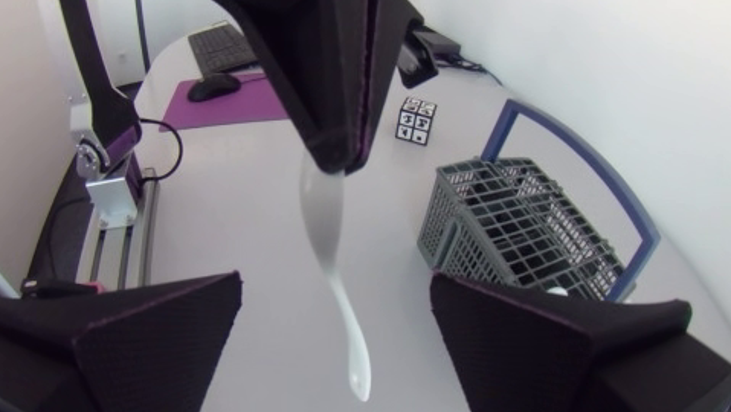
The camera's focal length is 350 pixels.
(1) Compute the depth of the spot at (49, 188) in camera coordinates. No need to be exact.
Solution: The camera is 138 centimetres from the spot at (49, 188).
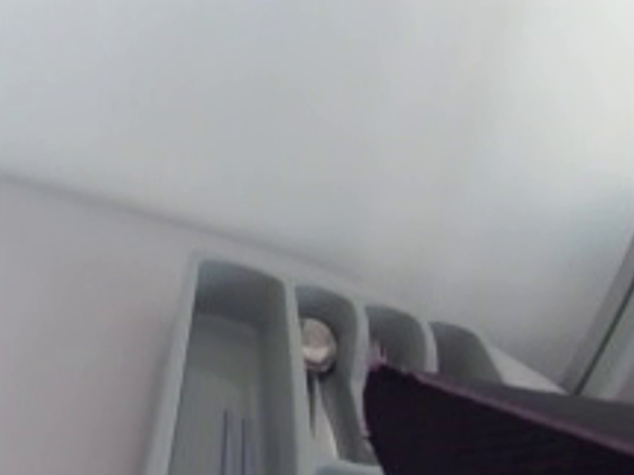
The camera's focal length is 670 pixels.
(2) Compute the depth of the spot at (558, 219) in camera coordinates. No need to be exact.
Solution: The camera is 92 centimetres from the spot at (558, 219).
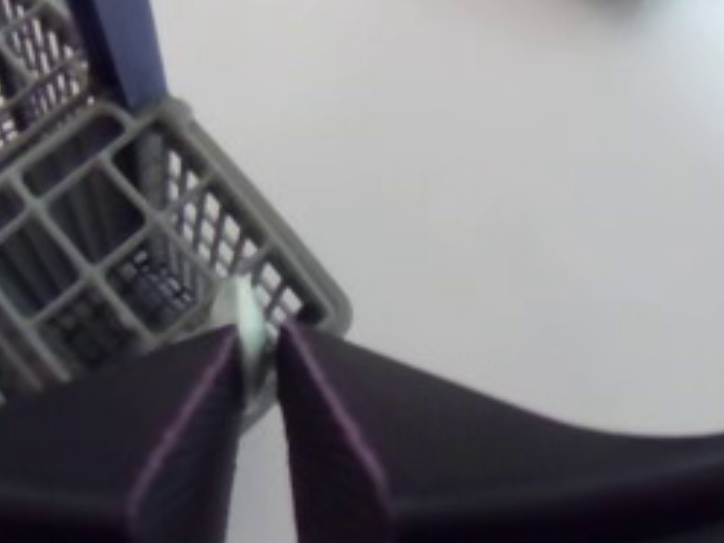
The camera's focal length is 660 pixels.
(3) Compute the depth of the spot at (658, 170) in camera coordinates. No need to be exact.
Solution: The camera is 32 centimetres from the spot at (658, 170).
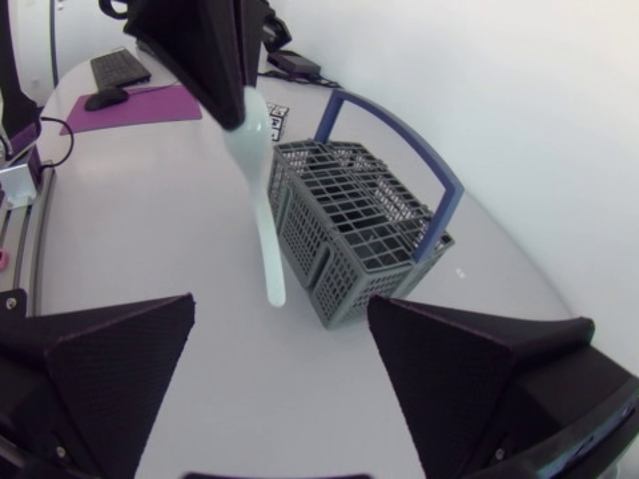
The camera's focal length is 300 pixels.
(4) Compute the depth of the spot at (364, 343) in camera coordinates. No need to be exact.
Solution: The camera is 35 centimetres from the spot at (364, 343).
